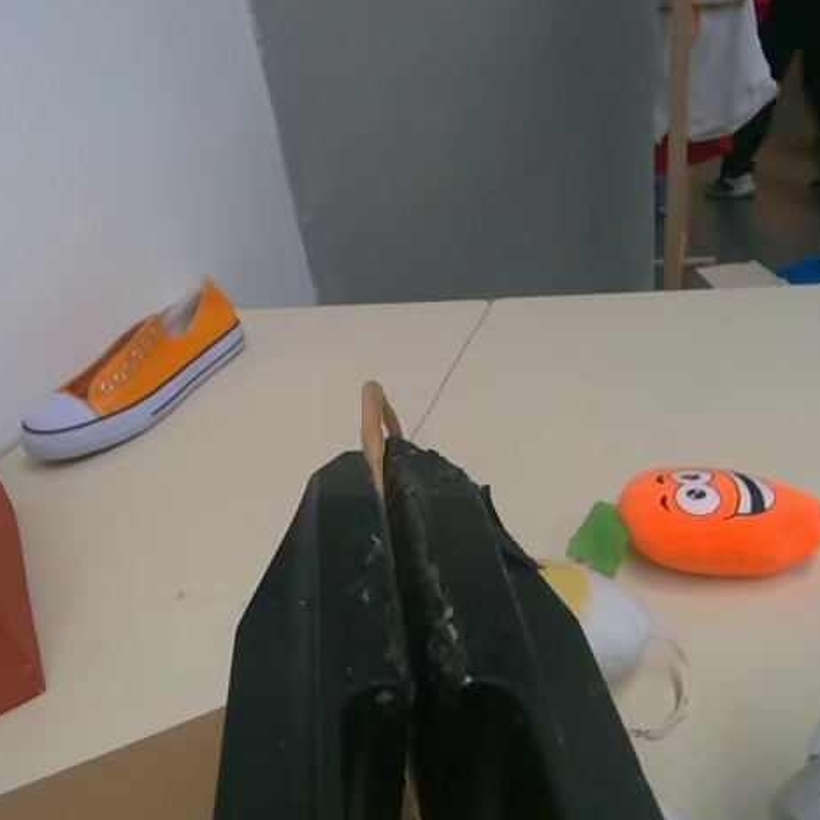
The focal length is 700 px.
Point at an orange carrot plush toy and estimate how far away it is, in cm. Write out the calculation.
Location: (703, 520)
Edges: (723, 471), (723, 575)
Size in the image = 575 − 471 = 104 px
True size ≈ 5.0 cm
Depth = focal length × true size / size in the image = 700 × 5.0 / 104 = 33.7 cm
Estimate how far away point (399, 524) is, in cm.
7.4
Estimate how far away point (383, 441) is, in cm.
9.5
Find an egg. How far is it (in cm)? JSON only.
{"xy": [617, 624], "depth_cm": 28.7}
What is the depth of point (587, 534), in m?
0.35
